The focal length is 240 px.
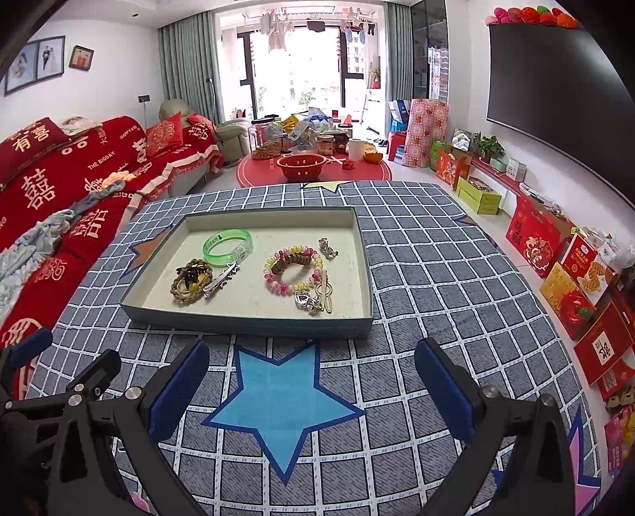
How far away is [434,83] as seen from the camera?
1.85 meters

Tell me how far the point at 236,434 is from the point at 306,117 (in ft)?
5.15

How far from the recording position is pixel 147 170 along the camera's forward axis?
4.106ft

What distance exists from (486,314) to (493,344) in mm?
43

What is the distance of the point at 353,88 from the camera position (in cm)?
359.7

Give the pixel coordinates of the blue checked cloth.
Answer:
(437,278)

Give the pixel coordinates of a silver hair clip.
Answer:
(221,280)

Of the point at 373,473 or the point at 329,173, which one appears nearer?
the point at 373,473

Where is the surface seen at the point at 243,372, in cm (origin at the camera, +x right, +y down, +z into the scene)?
(-6.2, 9.3, 20.6)

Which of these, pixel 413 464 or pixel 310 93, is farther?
pixel 310 93

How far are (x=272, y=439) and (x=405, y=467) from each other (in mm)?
108

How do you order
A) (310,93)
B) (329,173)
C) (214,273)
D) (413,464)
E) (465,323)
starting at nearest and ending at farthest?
(413,464), (465,323), (214,273), (329,173), (310,93)

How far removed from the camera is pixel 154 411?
0.06 meters

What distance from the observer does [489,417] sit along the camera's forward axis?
4.8 centimetres

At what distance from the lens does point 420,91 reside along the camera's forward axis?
2.23 metres

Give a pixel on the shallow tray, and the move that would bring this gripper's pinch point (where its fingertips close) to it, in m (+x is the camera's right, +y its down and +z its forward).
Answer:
[246, 324], offset (-0.060, 0.012, 0.088)

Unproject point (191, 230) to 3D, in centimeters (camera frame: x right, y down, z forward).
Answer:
(-21.0, -7.1, 39.1)

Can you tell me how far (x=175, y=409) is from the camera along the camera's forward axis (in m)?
0.07

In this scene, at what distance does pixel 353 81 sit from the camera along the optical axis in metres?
3.51

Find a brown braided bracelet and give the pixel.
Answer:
[191,281]

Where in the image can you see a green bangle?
[228, 247]

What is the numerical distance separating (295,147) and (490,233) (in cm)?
138.9

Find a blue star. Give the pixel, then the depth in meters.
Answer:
[278, 401], 0.185 meters
